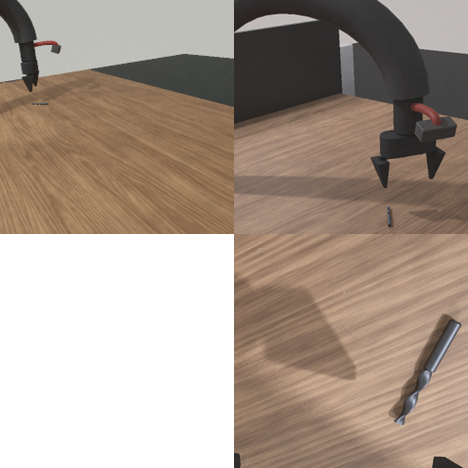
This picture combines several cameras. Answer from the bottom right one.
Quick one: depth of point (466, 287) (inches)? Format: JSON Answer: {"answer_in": 6.5}
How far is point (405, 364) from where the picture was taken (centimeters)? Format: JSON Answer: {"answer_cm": 17.7}
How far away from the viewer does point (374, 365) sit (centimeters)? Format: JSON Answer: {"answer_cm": 17.7}
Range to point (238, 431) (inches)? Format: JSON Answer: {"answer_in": 7.4}
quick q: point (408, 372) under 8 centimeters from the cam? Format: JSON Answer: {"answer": false}
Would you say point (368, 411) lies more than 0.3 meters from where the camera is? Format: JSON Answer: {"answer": false}
